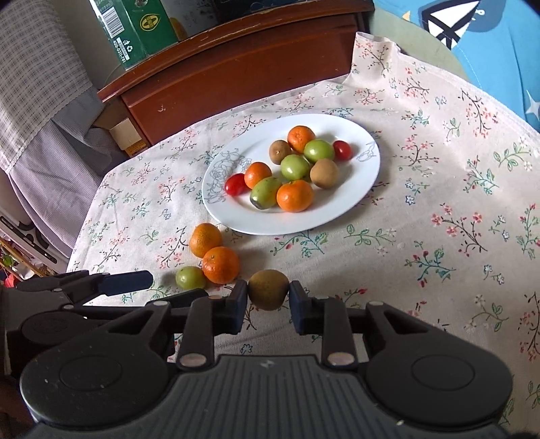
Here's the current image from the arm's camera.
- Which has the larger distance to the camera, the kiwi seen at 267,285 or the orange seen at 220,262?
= orange
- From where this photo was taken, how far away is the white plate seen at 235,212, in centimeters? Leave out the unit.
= 25.2
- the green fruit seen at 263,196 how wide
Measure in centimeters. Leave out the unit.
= 2.4
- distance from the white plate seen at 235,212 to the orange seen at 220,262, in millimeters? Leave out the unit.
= 65
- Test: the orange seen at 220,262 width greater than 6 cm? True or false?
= False.
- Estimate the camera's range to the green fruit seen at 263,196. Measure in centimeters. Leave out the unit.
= 23.5
